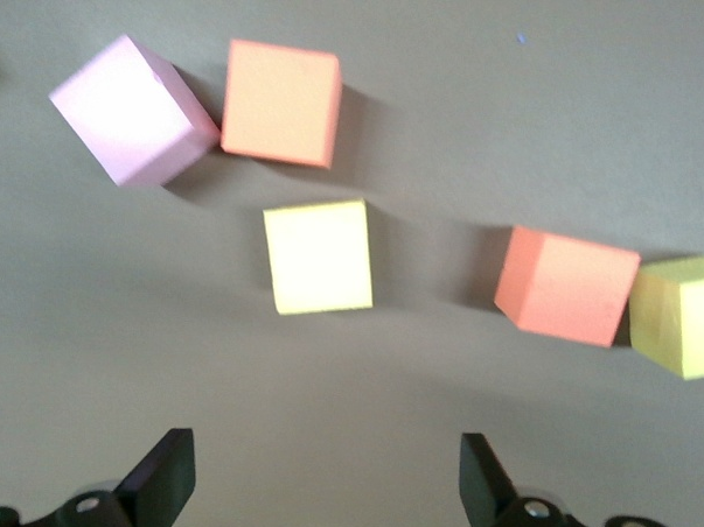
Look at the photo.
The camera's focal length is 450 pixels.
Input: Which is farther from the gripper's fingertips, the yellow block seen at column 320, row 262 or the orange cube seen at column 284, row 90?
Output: the orange cube
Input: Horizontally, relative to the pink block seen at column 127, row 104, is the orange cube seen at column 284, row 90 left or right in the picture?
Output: right
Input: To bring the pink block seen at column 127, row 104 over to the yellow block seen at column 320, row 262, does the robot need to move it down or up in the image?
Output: down
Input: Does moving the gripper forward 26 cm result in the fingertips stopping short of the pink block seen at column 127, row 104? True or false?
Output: false
